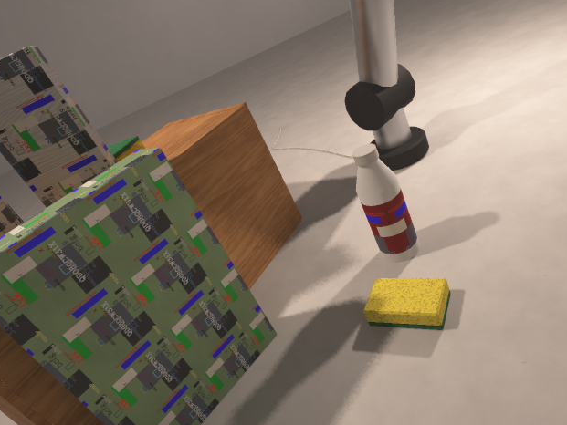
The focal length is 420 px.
**Question:** Is the distance from the camera to the bottle seen at (384,206) greater than the distance to the box seen at (124,298)? (yes/no)
**Answer:** yes

**Question:** Is the distance from the camera to the surface at (350,78) greater than the distance to the sponge seen at (408,303)? (yes/no)
**Answer:** yes

**Question:** Is the distance from the camera to the surface at (240,223) greater than the distance to the surface at (422,153)? (yes/no)
**Answer:** no

**Question:** Is the distance from the camera to the surface at (408,95) greater than the distance to the surface at (373,289)? (yes/no)
**Answer:** yes

**Question:** Is the distance from the camera to the surface at (517,385) greater than the distance to the surface at (455,111)? (yes/no)
**Answer:** no

**Question:** Estimate the real-world distance between the sponge seen at (408,303) and the box seen at (124,298). (in inches)
**Answer:** roughly 11.5 in

**Question:** Between the bottle seen at (384,206) and the surface at (373,289), how far is it, in inches?
**Answer:** roughly 4.0 in

**Question:** What's the distance between the surface at (408,95) and the surface at (240,223), in inches?
**Answer:** roughly 14.8 in

